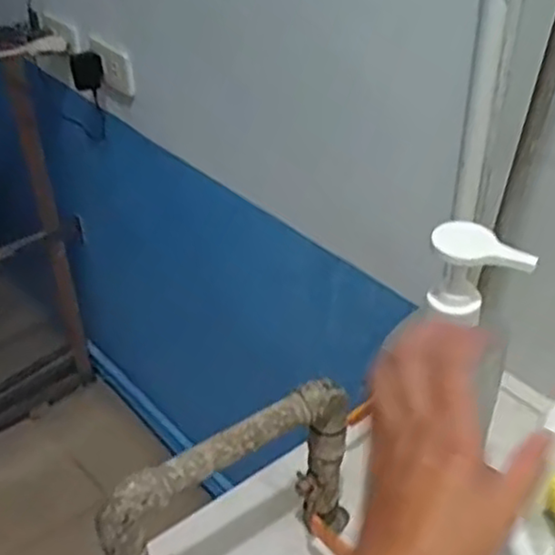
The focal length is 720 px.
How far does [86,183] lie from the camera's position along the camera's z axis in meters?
1.566

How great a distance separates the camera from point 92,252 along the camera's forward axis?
1712mm

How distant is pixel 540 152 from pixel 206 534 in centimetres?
42.6

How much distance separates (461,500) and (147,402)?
5.401 feet

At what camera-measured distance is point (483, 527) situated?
1.103 feet

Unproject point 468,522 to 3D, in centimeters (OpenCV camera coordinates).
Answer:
(9.1, 11.7, 33.3)

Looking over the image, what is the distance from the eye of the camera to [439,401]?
0.345 metres

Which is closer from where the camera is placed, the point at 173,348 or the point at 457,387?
the point at 457,387

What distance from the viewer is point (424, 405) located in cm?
35.2

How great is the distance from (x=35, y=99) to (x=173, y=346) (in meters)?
0.678

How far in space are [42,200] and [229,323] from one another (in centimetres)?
51.7

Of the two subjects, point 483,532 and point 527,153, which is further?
point 527,153

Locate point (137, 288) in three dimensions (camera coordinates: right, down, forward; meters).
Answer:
(-0.340, 0.029, 1.771)

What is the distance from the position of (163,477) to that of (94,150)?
1195 millimetres

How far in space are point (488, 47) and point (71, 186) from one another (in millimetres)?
1148

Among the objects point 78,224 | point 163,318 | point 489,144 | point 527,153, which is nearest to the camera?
point 527,153

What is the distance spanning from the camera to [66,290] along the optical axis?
69.42 inches

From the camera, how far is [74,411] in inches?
67.00

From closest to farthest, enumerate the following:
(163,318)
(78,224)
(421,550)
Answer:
(421,550)
(78,224)
(163,318)

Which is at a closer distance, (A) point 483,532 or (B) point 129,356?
(A) point 483,532

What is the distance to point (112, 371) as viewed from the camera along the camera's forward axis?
6.192 feet

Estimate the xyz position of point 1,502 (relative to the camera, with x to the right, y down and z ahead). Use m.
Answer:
(-0.603, 0.494, 1.558)

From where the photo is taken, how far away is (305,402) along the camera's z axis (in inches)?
19.19
